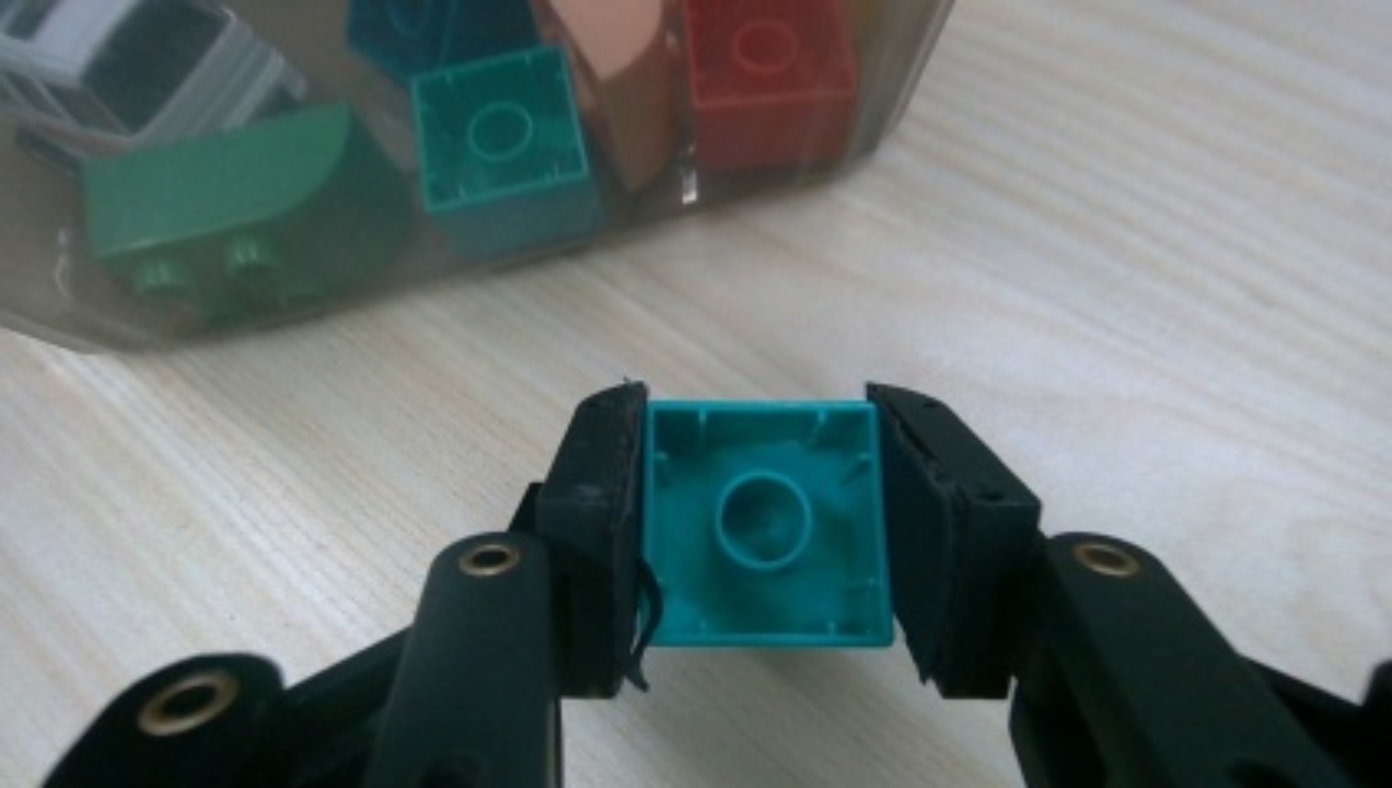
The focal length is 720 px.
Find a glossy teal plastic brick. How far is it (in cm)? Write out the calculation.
Pixel: (760, 474)
Edges: (768, 405), (768, 645)
Size in pixels = 645 - 405 = 240 px
Actual size ~ 3.0 cm
Distance from the camera = focal length * actual size / size in pixels = 720 * 3.0 / 240 = 9.0 cm
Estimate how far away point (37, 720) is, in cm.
12.9
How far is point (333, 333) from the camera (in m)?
0.155
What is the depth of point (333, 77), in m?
0.097
